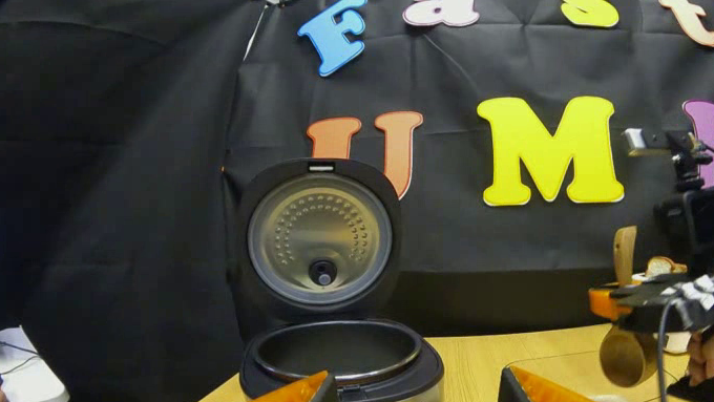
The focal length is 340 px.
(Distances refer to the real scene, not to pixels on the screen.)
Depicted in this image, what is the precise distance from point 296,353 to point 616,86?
88.4cm

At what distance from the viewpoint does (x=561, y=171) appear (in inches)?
24.58

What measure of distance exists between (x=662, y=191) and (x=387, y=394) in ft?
2.43

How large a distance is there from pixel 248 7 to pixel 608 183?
131.6cm

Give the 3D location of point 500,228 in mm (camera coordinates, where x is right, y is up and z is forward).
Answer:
(315, -65, 684)

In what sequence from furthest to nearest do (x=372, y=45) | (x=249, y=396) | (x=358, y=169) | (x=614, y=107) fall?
(x=372, y=45) → (x=614, y=107) → (x=358, y=169) → (x=249, y=396)

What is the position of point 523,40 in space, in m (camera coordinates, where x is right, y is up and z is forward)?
(0.393, 0.487, 0.688)

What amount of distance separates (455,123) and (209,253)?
762 millimetres

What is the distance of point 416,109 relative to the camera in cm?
81.1

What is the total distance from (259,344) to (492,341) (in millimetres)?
520

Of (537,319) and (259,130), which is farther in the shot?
(259,130)

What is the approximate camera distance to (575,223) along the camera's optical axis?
0.61 metres

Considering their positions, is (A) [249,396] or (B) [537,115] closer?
(A) [249,396]

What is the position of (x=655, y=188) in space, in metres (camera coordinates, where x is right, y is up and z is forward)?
(0.650, 0.056, 0.520)

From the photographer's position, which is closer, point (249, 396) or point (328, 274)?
point (249, 396)

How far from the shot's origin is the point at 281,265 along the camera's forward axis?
0.44 m

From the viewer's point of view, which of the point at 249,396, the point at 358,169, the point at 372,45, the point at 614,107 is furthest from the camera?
the point at 372,45

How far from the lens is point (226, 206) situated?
0.93 m

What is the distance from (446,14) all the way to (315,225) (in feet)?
2.58

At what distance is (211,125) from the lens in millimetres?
933

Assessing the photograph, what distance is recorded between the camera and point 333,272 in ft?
1.45

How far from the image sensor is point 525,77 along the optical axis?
2.219 feet

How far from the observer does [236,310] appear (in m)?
0.88
